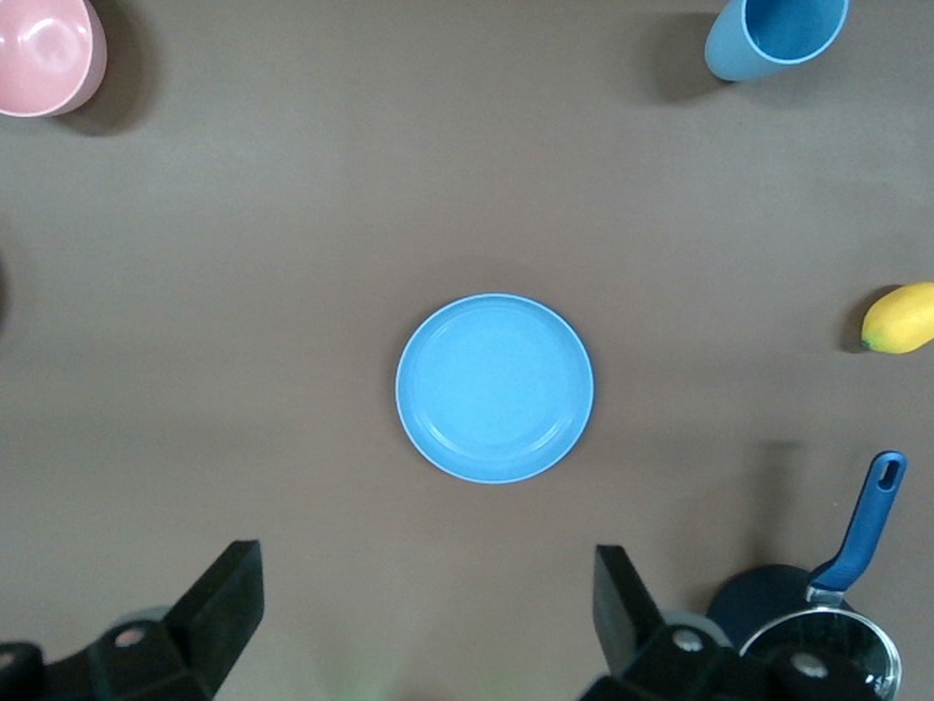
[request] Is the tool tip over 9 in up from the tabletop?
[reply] Yes.
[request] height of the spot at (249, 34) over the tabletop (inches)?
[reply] Approx. 0.0 in.
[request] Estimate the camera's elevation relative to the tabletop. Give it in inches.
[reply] Approx. 22.6 in.
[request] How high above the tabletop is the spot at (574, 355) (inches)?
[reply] Approx. 0.6 in.
